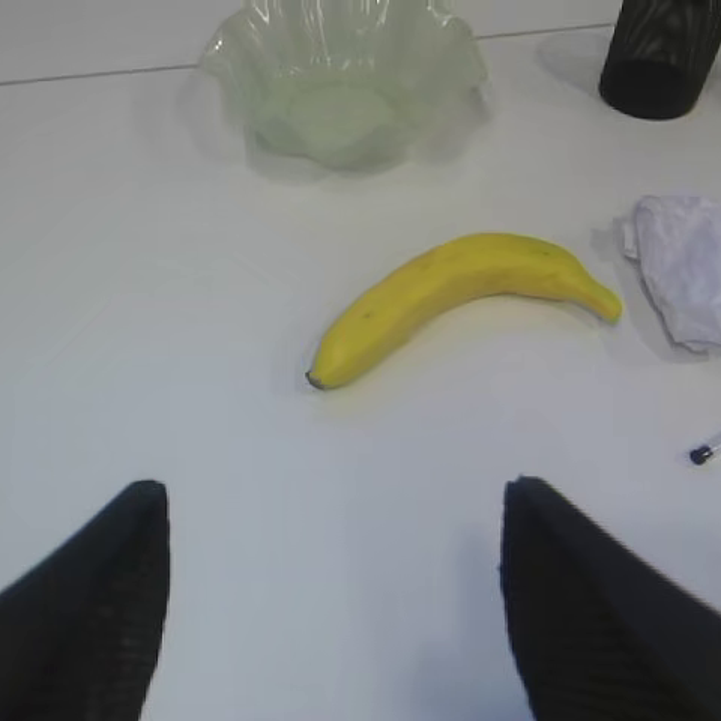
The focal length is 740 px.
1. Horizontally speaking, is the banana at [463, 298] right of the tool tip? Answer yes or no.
yes
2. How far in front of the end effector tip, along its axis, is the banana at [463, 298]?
roughly 34.9 centimetres
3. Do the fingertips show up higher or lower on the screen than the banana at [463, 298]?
lower
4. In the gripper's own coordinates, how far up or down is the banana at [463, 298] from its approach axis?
down: 7.4 centimetres
